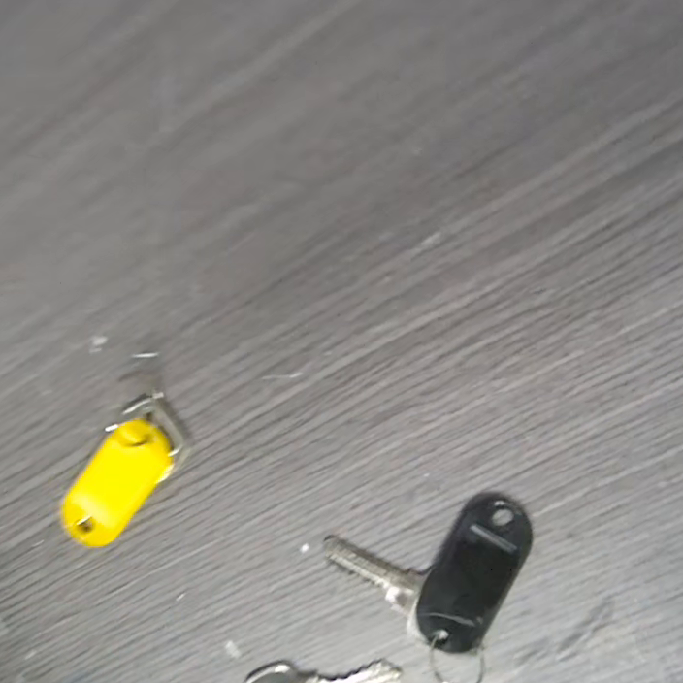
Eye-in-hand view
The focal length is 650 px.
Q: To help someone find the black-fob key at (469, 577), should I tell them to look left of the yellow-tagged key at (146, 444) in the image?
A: No
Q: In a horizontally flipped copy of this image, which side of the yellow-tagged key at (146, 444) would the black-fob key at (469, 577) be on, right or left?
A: Left
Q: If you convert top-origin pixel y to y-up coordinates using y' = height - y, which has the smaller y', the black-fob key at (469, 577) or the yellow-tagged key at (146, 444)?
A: The black-fob key
